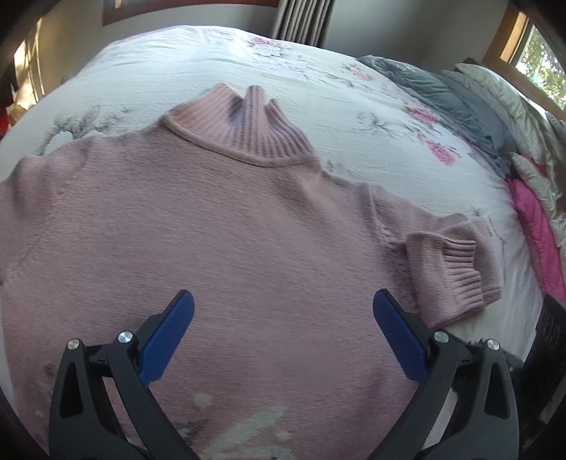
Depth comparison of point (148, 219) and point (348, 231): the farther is point (348, 231).
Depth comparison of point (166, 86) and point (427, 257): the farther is point (166, 86).
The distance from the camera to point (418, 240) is 8.4 inches.
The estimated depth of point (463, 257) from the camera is 8.3 inches.
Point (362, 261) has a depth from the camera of 8.0 inches.
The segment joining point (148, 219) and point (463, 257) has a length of 13.7 inches.
